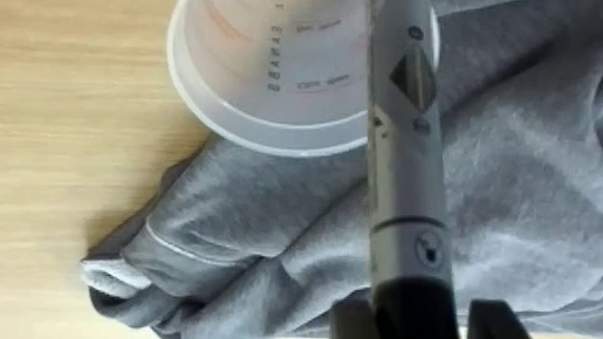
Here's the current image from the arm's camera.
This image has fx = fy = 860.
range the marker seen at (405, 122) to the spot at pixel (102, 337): 48.5 cm
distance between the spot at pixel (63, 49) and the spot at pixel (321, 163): 14.5 cm
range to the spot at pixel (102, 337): 62.2 cm
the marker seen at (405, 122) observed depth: 18.8 cm
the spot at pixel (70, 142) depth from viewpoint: 47.9 cm
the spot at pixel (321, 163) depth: 46.4 cm
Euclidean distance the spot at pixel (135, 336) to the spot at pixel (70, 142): 19.6 cm
